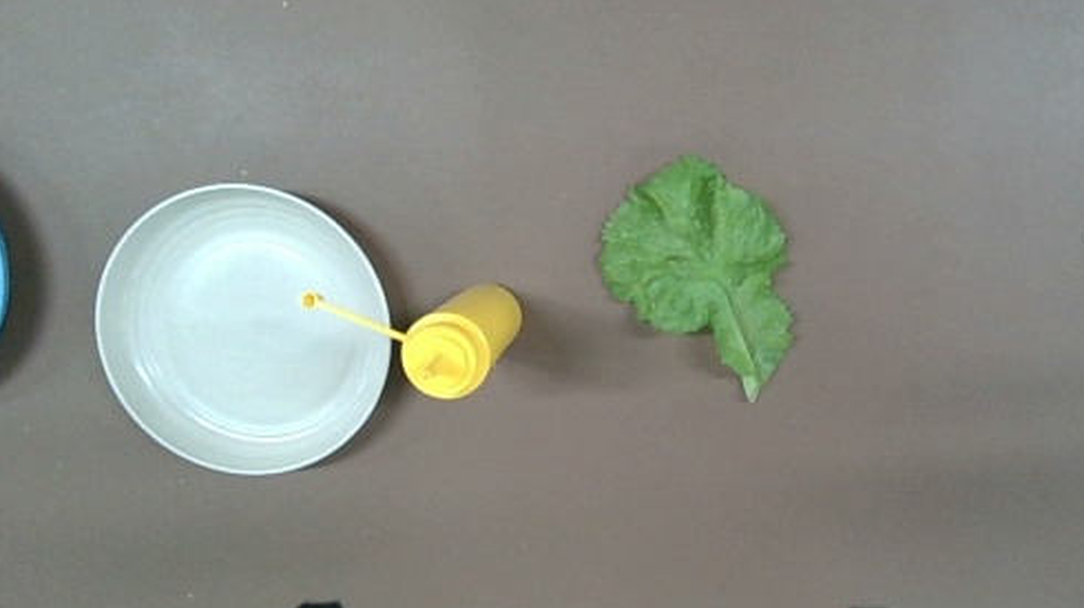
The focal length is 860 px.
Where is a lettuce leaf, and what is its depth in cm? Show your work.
Location: (691, 246)
Edge pixels: (624, 200), (790, 326)
Size in the image = sqrt((790 - 624)**2 + (326 - 200)**2) = 208 px
Real size ~ 14.1 cm
Distance = focal length * real size / size in the image = 860 * 14.1 / 208 = 58.3 cm
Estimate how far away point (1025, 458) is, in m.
0.612
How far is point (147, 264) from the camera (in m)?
0.574
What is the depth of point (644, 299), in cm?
57.8
